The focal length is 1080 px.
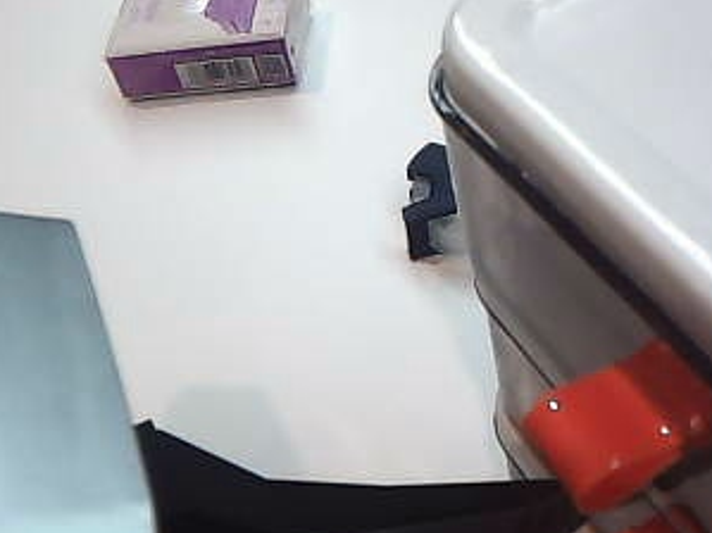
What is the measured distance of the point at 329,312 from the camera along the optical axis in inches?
13.90

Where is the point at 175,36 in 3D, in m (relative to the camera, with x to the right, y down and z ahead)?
(-0.072, -0.091, 0.427)

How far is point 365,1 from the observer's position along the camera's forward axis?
471mm

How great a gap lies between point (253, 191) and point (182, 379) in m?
0.086

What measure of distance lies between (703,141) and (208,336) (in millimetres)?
231

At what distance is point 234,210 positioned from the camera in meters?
0.395

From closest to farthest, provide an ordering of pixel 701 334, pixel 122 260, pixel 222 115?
pixel 701 334 < pixel 122 260 < pixel 222 115

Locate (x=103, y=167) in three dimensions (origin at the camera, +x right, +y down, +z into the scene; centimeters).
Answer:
(-10.0, -3.9, 42.5)

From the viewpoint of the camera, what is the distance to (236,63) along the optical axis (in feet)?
1.403

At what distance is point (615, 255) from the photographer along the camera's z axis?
0.144 meters

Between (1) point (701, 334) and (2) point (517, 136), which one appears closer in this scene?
(1) point (701, 334)

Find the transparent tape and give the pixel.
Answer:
[432, 201]

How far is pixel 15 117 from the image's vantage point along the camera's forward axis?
45.9cm

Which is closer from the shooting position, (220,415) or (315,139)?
(220,415)

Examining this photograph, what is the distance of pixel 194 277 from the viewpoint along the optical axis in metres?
0.375

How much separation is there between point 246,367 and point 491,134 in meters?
0.196

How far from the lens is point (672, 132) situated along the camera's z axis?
0.150m

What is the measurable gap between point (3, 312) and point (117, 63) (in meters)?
0.330
